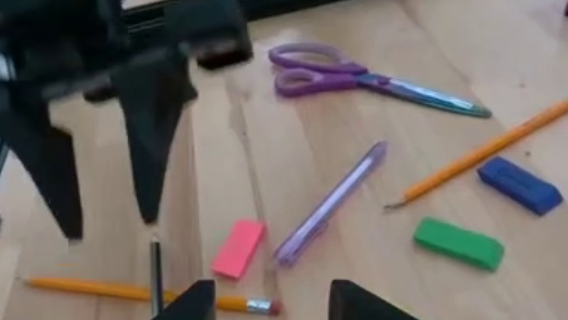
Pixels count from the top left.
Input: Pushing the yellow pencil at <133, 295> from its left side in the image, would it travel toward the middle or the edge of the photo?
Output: The middle
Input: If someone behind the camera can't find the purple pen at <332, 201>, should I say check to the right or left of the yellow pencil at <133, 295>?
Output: Right
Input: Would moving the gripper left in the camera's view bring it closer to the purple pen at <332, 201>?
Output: No
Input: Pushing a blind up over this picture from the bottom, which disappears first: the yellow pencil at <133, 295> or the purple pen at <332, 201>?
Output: The yellow pencil
